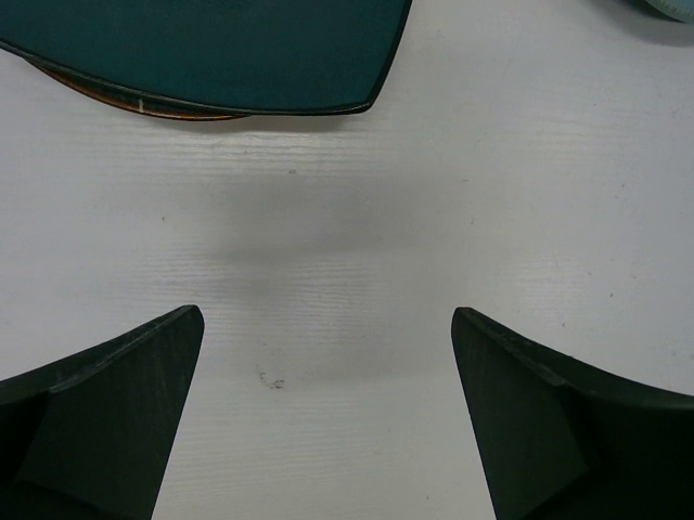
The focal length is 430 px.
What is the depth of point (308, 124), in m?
0.23
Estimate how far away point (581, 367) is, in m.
0.09
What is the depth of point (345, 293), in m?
0.26
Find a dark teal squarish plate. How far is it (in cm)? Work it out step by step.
Position in the image: (232, 56)
Edges: (23, 57), (393, 57)
Size in pixels = 393 − 23 = 370 px
Actual size ≈ 14.9 cm
Depth = focal length × actual size / size in pixels = 430 × 14.9 / 370 = 17.3 cm
